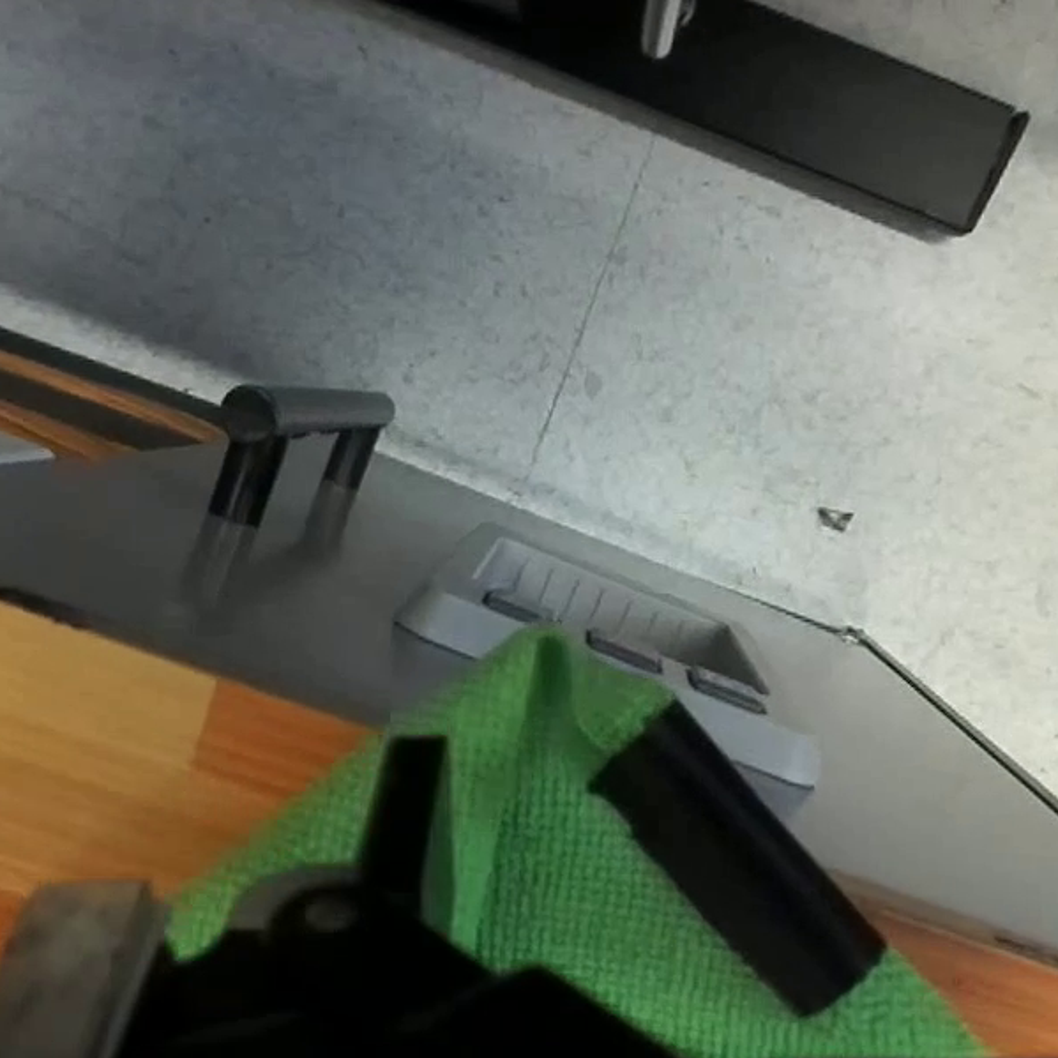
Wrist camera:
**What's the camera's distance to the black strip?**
0.192 m.

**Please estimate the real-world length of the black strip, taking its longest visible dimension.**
0.049 m.

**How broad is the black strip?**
0.018 m.

